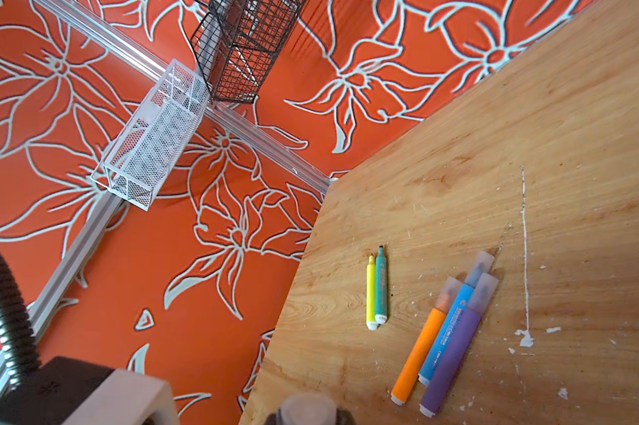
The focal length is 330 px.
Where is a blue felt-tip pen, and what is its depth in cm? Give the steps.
Pixel: (485, 260)
Edge pixels: (421, 382), (488, 253)
Apparent size = sqrt((488 - 421)^2 + (382 - 253)^2) = 145 px
Actual size ≈ 13.3 cm
Distance = focal length * actual size / apparent size = 330 * 13.3 / 145 = 30.3 cm
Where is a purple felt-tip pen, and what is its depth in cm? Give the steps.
Pixel: (443, 379)
Edge pixels: (426, 415), (491, 275)
Apparent size = sqrt((491 - 426)^2 + (415 - 275)^2) = 154 px
Actual size ≈ 13.3 cm
Distance = focal length * actual size / apparent size = 330 * 13.3 / 154 = 28.5 cm
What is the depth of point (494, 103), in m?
0.44
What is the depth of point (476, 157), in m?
0.41
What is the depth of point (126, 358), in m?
0.66
